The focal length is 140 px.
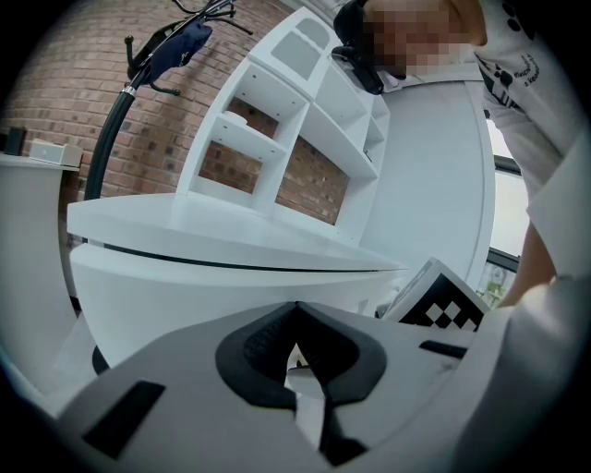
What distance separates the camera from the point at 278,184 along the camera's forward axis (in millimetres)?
482

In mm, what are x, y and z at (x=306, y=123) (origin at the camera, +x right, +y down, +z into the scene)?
(58, -570, 609)

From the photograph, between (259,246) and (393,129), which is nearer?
(259,246)

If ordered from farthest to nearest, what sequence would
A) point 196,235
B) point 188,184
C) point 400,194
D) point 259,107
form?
point 400,194 → point 259,107 → point 188,184 → point 196,235

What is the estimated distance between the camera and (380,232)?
1.137 metres

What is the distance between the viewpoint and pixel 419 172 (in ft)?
3.017

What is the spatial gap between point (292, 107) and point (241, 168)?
15.26 inches

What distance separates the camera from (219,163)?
0.603 metres

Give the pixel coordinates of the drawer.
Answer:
(184, 297)

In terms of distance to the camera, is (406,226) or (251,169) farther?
(406,226)

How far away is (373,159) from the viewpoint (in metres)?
0.927

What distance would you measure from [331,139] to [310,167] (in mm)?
268

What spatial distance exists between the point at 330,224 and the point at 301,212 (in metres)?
0.263

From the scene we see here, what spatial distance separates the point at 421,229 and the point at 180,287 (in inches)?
53.01

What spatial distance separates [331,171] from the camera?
1.050m

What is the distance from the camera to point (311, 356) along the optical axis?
0.082 metres

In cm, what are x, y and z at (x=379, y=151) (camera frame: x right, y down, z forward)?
(65.2, -63.9, 90.2)

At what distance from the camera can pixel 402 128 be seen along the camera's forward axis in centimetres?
103.4

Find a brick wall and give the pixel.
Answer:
[66, 111]
